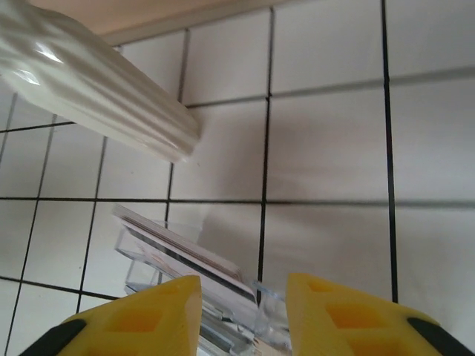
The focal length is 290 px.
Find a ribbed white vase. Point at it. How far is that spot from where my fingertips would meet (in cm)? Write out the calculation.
Where the fingertips would meet: pixel (243, 289), depth ≈ 9.3 cm
Ribbed white vase: pixel (55, 62), depth ≈ 15.9 cm
Ahead = object depth − fingertip depth = 15.9 − 9.3 = 6.6 cm
Right of the fingertips ≈ -10.2 cm
Down from the fingertips ≈ -9.9 cm
Distance = √(ahead² + right² + down²) = √(6.6² + (-10.2)² + (-9.9)²) = 15.7 cm
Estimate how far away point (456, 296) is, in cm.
19.1
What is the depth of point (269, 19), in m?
0.294
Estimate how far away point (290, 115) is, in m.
0.263
